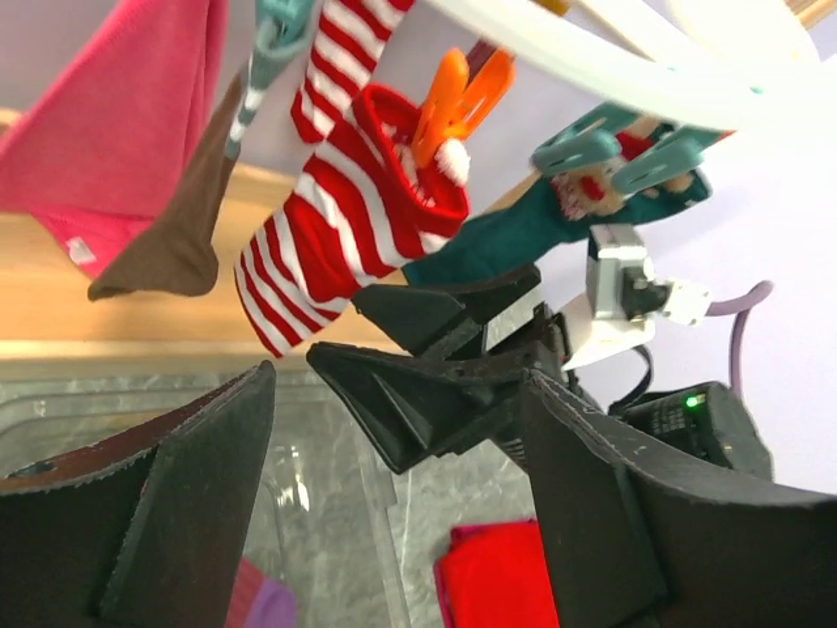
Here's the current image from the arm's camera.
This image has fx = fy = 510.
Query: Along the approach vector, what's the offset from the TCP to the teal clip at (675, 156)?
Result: 0.130 m
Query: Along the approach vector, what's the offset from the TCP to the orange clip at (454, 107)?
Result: 0.106 m
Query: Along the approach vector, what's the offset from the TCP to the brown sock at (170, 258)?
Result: 0.144 m
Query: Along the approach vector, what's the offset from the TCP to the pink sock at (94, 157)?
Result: 0.278 m
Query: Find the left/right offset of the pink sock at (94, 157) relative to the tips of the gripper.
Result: Left: 0.260 m
